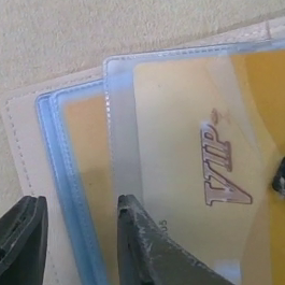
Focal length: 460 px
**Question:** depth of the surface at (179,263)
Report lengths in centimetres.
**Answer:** 9 cm

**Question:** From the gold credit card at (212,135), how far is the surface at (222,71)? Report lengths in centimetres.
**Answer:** 2 cm

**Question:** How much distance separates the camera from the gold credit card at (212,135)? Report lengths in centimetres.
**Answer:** 17 cm

